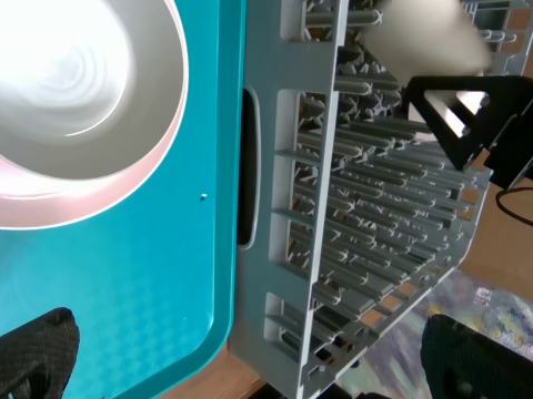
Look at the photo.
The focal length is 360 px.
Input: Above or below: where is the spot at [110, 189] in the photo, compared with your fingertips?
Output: Above.
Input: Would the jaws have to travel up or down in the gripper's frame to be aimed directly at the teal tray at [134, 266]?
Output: Down.
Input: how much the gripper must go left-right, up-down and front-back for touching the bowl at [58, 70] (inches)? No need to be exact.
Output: Left: 4 inches; up: 2 inches; forward: 6 inches.
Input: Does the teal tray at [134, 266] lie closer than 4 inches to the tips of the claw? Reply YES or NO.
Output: NO.
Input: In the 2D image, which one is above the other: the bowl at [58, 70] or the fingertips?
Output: The bowl at [58, 70].
